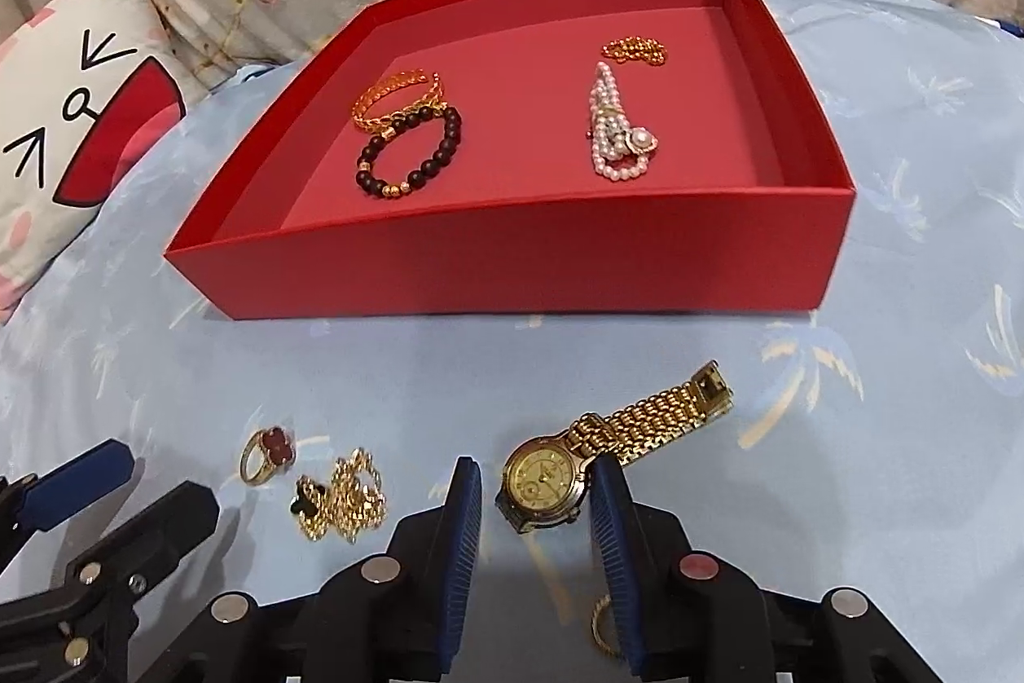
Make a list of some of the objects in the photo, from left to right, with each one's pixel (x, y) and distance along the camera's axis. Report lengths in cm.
- red stone ring: [274, 445], 14.7 cm
- gold ring: [309, 506], 13.7 cm
- gold chain: [353, 501], 13.8 cm
- black bead bracelet: [399, 122], 24.5 cm
- gold chain: [433, 98], 25.4 cm
- gold wristwatch: [543, 482], 12.2 cm
- white pearl bracelet: [621, 151], 18.5 cm
- gold chain: [650, 50], 23.3 cm

